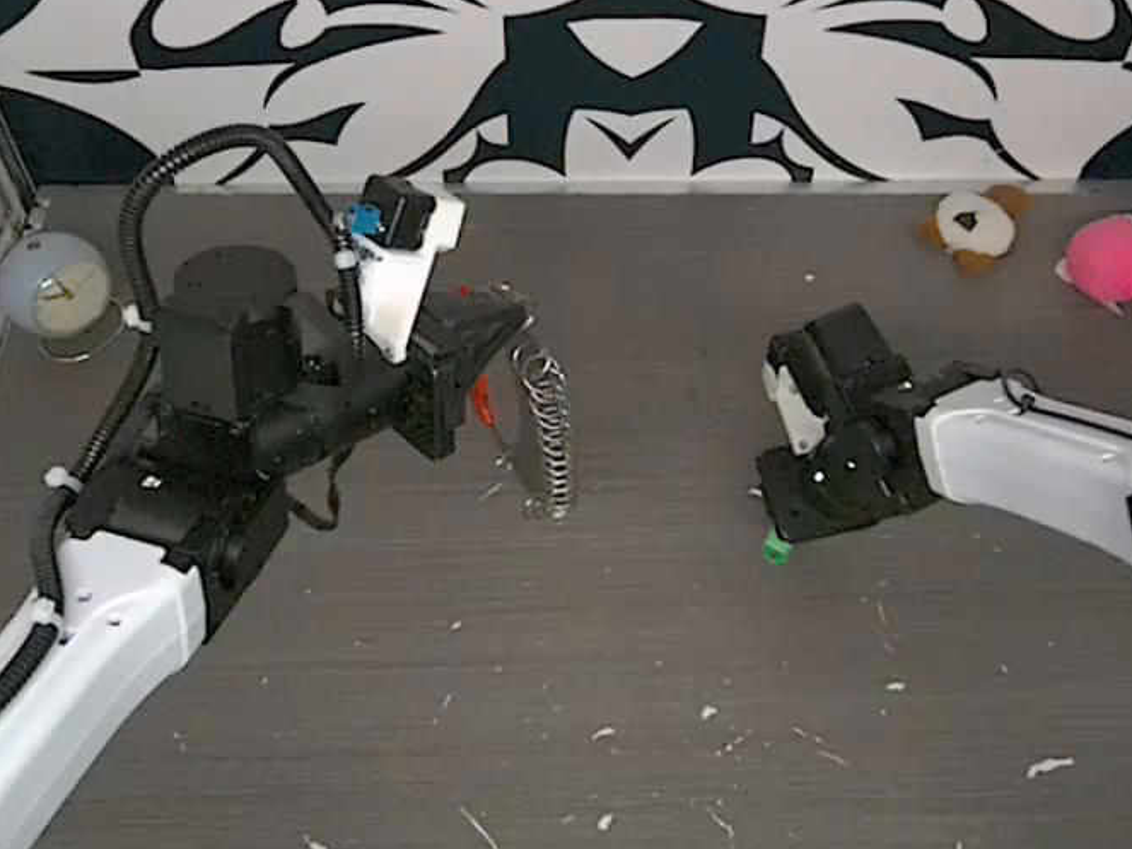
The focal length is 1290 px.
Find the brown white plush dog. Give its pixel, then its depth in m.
(974, 231), 1.183 m
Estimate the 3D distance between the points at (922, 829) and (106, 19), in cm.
92.9
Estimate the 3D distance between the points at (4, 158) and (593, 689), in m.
0.761
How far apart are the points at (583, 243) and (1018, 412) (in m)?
0.614
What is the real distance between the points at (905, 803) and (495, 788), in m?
0.280
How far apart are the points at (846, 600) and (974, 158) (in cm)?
51.9
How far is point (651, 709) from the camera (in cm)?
91.8
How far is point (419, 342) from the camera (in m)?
0.685
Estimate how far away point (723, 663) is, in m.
0.941
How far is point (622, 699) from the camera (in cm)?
92.1
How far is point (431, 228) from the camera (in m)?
0.671
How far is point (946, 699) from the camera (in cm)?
91.4
